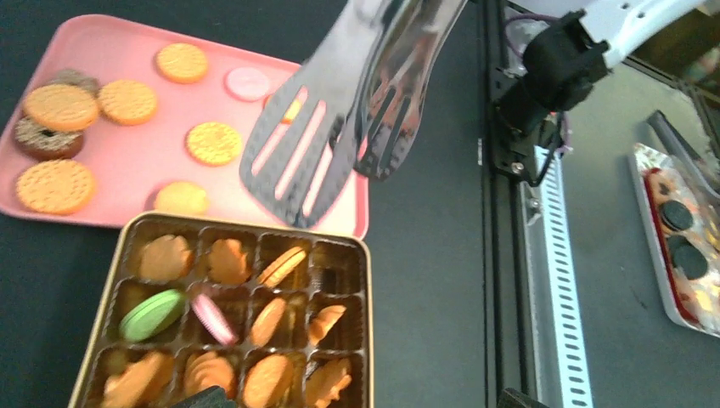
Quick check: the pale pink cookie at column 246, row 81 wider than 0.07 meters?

nope

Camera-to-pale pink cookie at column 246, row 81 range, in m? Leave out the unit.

0.395

